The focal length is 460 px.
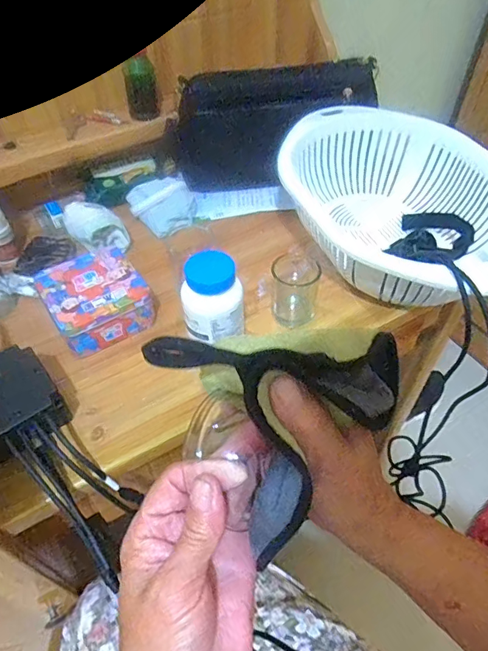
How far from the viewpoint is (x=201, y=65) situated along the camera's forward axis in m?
0.674

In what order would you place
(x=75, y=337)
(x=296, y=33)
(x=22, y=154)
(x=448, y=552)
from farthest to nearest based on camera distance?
(x=296, y=33) > (x=22, y=154) > (x=75, y=337) > (x=448, y=552)

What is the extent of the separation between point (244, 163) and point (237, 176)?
2.1 cm

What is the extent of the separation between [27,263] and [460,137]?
56.2cm

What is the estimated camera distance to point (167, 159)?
680 mm

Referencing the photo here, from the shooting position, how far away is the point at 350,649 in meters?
0.461

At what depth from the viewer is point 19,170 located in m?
0.565

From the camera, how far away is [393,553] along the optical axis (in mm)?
279

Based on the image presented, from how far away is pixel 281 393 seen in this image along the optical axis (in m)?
0.245

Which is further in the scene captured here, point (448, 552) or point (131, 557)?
point (448, 552)

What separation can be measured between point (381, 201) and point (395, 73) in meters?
0.500

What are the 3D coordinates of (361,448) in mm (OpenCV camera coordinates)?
(70, 73, 272)

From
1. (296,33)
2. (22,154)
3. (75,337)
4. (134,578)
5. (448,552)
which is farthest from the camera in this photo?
(296,33)

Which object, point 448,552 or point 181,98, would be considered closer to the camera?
point 448,552

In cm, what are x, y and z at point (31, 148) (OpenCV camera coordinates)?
(-27.0, -22.6, 58.2)

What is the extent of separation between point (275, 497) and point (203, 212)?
48.5 centimetres

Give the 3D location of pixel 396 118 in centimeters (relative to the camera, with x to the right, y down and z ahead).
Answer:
(20.2, -27.4, 60.6)

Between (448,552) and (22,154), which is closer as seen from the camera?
(448,552)

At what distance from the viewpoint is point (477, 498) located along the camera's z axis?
1104 millimetres

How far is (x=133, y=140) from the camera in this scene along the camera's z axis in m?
0.604

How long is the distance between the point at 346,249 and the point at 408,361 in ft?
1.375

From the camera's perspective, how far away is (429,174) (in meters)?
0.605

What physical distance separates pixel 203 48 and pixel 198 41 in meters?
0.012
